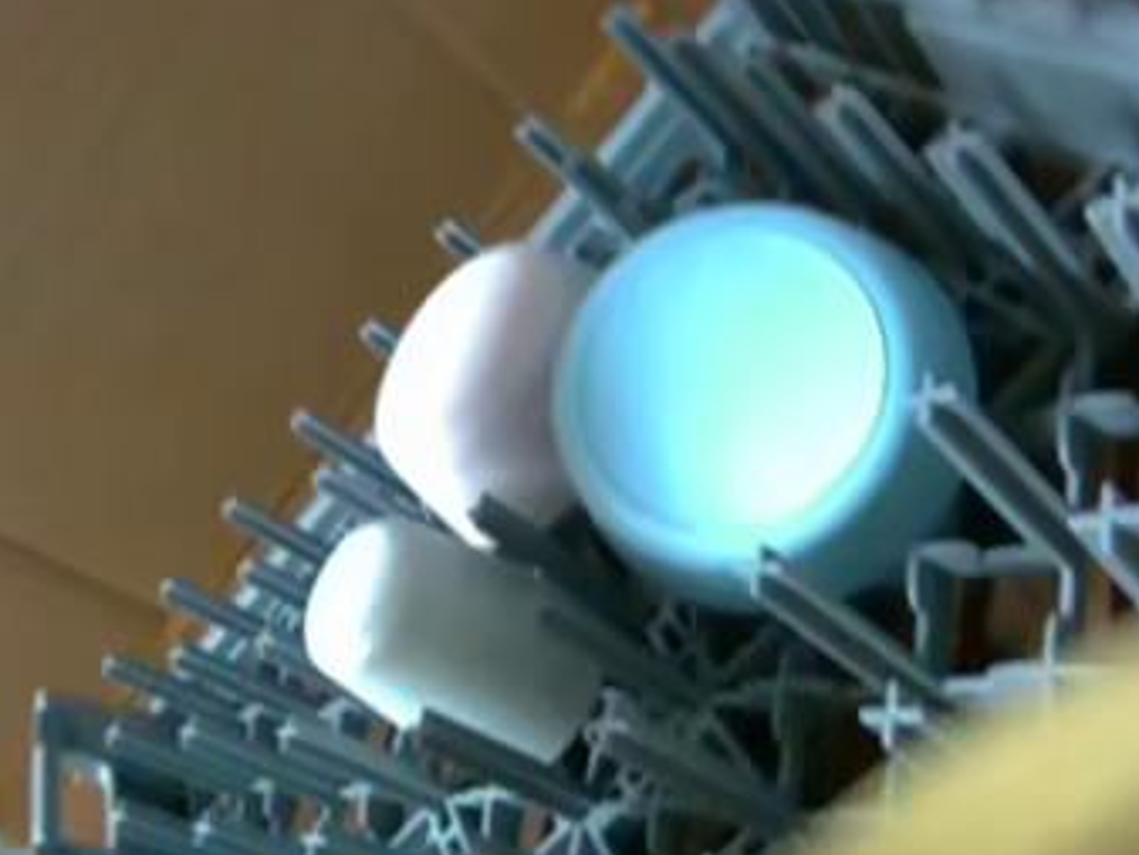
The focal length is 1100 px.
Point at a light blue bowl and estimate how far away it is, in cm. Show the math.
Pixel: (758, 336)
Edge pixels: (721, 605), (798, 210)
Size in the image = sqrt((798 - 721)**2 + (605 - 210)**2) = 402 px
Actual size ~ 10.4 cm
Depth = focal length * actual size / size in the image = 1100 * 10.4 / 402 = 28.5 cm
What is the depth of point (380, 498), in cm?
47.3
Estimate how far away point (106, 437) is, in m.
0.650
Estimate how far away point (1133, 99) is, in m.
0.287
